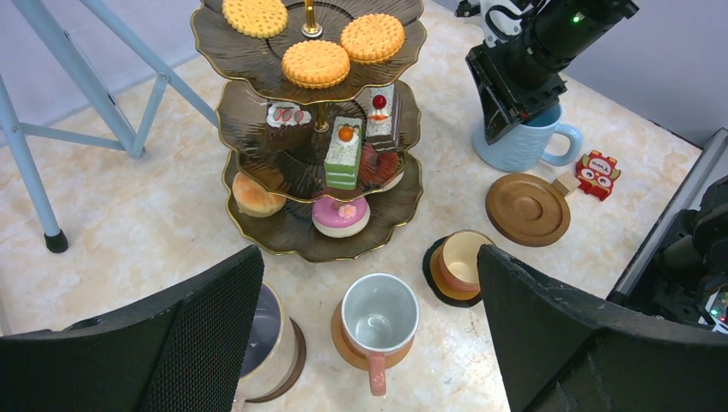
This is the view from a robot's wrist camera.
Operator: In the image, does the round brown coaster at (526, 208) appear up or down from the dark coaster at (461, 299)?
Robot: up
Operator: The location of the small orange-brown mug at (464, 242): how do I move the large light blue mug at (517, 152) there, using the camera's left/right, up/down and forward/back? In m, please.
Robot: 0.096 left / 0.112 down / 0.094 back
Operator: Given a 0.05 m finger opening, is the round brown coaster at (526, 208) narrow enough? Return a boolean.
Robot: False
